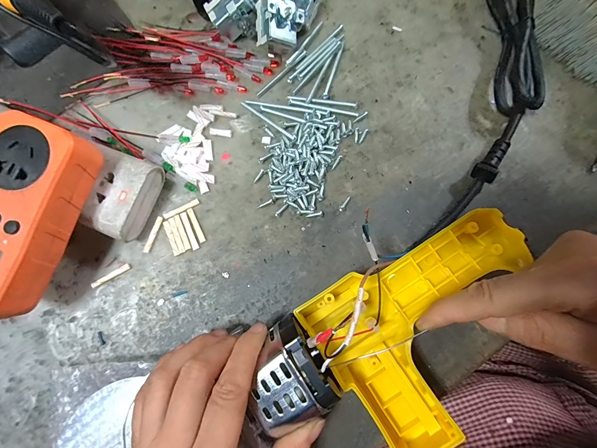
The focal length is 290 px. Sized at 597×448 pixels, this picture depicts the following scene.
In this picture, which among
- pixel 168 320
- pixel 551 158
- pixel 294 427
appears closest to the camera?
pixel 294 427

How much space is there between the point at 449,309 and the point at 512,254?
0.070 metres

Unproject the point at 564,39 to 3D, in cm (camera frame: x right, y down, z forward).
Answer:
(23.1, -16.0, 25.1)

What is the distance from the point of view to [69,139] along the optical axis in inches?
7.31

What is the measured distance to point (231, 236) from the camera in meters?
0.234

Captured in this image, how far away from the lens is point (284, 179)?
0.240m

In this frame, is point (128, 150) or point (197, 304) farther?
point (128, 150)

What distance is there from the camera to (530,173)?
24.1 cm

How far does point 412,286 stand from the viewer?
201 millimetres

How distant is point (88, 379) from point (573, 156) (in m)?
0.410

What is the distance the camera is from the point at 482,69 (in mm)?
265

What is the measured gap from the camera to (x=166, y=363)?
0.539 ft

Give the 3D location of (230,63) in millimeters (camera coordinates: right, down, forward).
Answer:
(-62, -146, 264)

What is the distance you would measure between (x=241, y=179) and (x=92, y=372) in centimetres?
17.4

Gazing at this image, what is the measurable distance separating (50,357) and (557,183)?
422 mm

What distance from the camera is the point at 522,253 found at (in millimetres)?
187

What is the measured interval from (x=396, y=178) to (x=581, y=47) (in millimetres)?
197

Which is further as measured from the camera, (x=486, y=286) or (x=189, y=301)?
(x=189, y=301)

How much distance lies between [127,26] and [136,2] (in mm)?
31

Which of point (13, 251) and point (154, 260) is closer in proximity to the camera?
point (13, 251)

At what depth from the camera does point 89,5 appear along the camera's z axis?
0.935 ft

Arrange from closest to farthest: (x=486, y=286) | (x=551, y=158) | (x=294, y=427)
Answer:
(x=486, y=286) < (x=294, y=427) < (x=551, y=158)

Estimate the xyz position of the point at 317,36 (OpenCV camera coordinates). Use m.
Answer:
(0.018, -0.178, 0.274)
